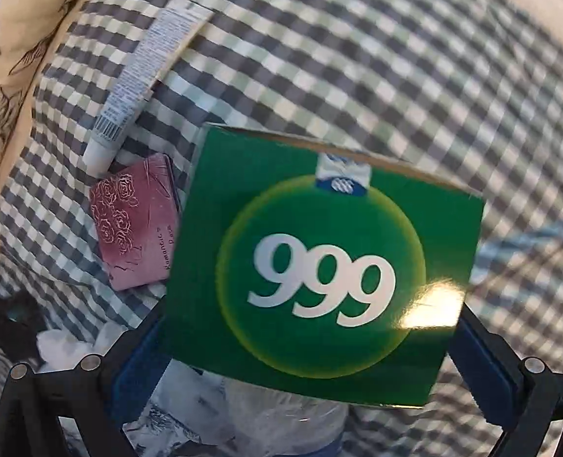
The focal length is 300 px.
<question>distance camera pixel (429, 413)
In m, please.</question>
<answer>about 0.149m</answer>
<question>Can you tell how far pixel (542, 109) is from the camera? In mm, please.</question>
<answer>about 117mm</answer>
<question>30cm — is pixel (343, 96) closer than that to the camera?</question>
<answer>yep</answer>
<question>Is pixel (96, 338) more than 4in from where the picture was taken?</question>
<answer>yep</answer>
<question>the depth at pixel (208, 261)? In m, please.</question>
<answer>about 0.087m</answer>
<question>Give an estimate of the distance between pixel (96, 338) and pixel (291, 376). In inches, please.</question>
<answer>about 6.9in</answer>
